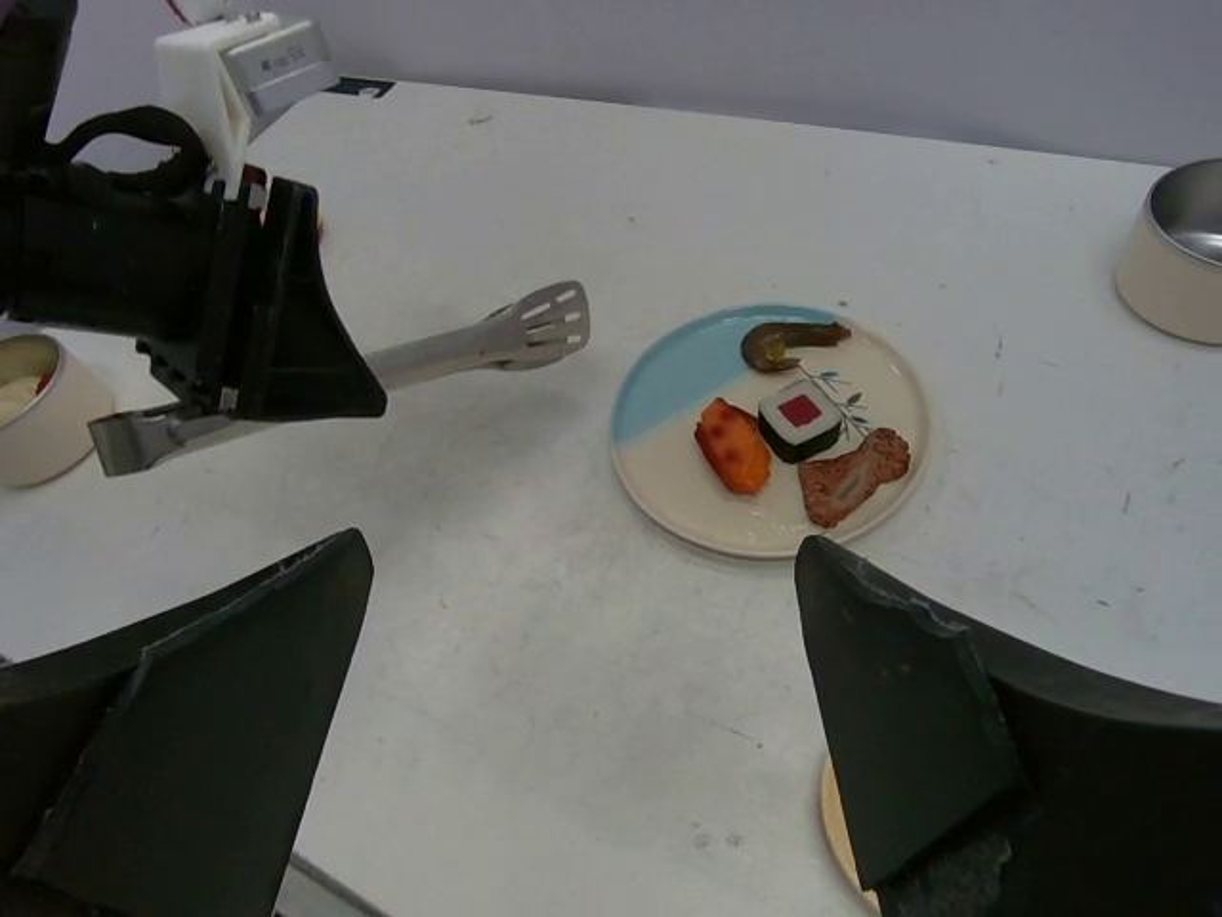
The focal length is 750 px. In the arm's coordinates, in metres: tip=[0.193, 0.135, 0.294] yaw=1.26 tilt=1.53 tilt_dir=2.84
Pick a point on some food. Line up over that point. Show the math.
Food: at (732, 444)
Where the gripper would land: (704, 838)
Offset right in the image ~ 0.035 m
Offset up in the image ~ 0.217 m
Image right, in the arm's axes = (cos(yaw), sin(yaw)) = (cos(1.26), sin(1.26)) = (0.306, 0.952)
Image up, in the arm's axes = (-sin(yaw), cos(yaw)) = (-0.952, 0.306)
Move = offset right * image right + offset up * image up = 0.035 * (0.306, 0.952) + 0.217 * (-0.952, 0.306) = (-0.196, 0.100) m
Target = tip + move = (0.193, 0.135) + (-0.196, 0.100) = (-0.003, 0.235) m
Length of the move = sqrt((-0.196)**2 + 0.100**2) = 0.220 m
Lined up to begin with (within 0.02 m)? 0.220 >= 0.02, so no
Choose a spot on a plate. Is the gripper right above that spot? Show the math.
Plate: at (694, 367)
Where the gripper would land: (704, 838)
Offset right in the image ~ 0.014 m
Offset up in the image ~ 0.305 m
Image right, in the arm's axes = (cos(yaw), sin(yaw)) = (cos(1.26), sin(1.26)) = (0.306, 0.952)
Image up, in the arm's axes = (-sin(yaw), cos(yaw)) = (-0.952, 0.306)
Move = offset right * image right + offset up * image up = 0.014 * (0.306, 0.952) + 0.305 * (-0.952, 0.306) = (-0.286, 0.107) m
Target = tip + move = (0.193, 0.135) + (-0.286, 0.107) = (-0.093, 0.242) m
Length of the move = sqrt((-0.286)**2 + 0.107**2) = 0.305 m
Lined up (within 0.02 m)? 0.305 >= 0.02, so no
